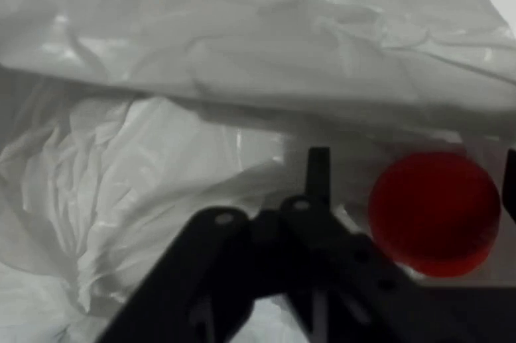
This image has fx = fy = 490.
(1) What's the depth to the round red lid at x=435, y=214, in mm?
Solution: 158 millimetres.
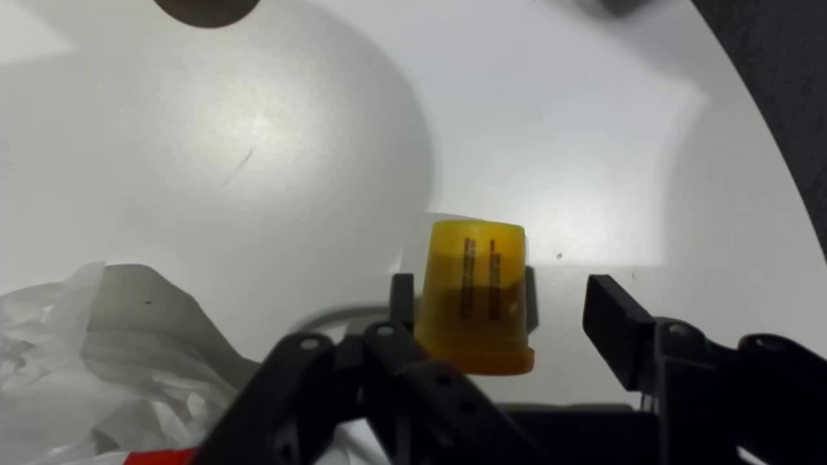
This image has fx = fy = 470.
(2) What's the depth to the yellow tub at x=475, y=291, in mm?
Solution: 168 millimetres.
